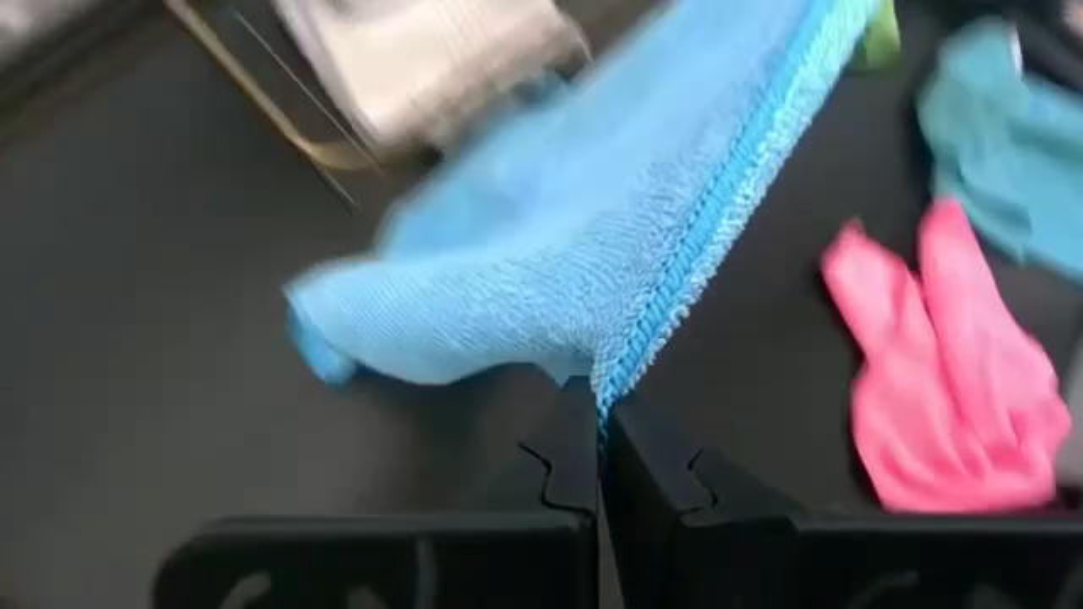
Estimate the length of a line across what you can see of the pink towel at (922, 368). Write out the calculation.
True span: about 14.6 cm
Opposite edges: (853, 387), (1035, 340)
Span in the image = sqrt((1035 - 853)^2 + (387 - 340)^2) = 188 px
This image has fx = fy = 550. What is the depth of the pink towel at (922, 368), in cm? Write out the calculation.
Distance = focal length * true span / span in the image = 550 * 14.6 / 188 = 42.7 cm
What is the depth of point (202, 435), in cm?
31.3
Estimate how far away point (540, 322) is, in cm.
13.0
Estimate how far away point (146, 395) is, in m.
0.312
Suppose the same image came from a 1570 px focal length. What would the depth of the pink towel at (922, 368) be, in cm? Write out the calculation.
Distance = focal length * true span / span in the image = 1570 * 14.6 / 188 = 121.9 cm
